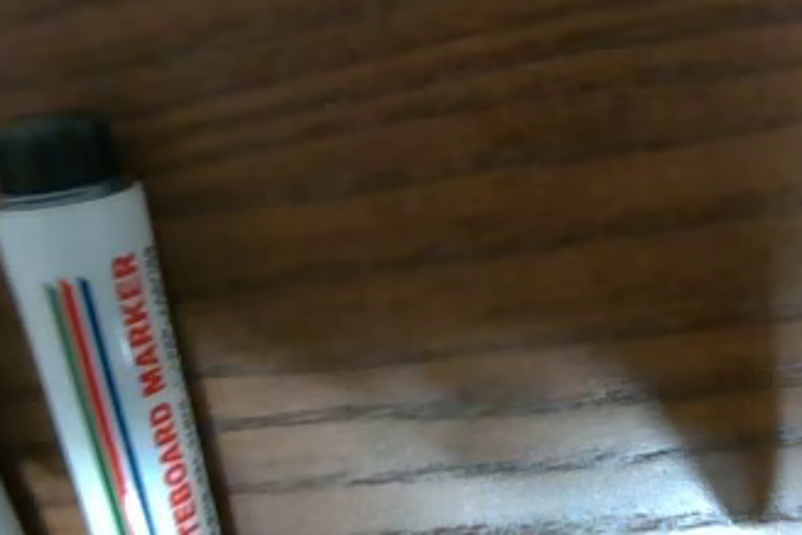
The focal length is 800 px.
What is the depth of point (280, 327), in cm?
10.1
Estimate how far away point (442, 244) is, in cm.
9.6
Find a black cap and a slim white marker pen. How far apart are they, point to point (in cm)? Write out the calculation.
Black cap: at (50, 150), depth: about 8.3 cm
Slim white marker pen: at (72, 227), depth: about 8.2 cm
Offset across the image: about 0.9 cm
Depth offset = 8.3 - 8.2 = 0.1 cm
Straight-line distance = sqrt(offset across the image^2 + depth offset^2) = sqrt(0.9^2 + 0.1^2) = 0.9 cm
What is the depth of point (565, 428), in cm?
10.3
